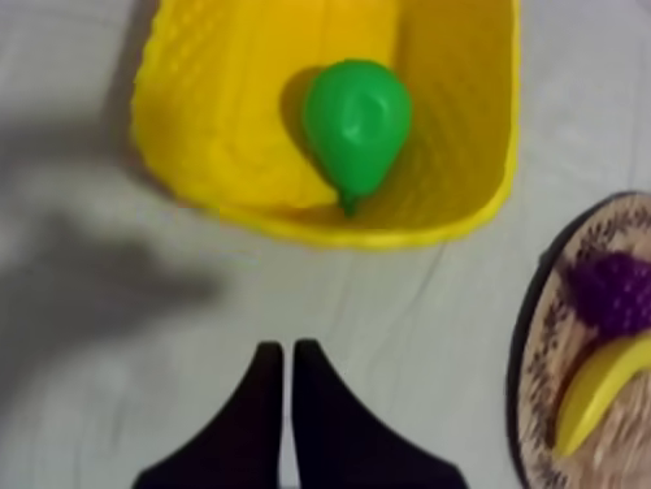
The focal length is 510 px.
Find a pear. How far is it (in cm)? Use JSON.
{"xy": [356, 121], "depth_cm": 29.8}
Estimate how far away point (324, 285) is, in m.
0.339
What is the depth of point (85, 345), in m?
0.313
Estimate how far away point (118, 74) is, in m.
0.330
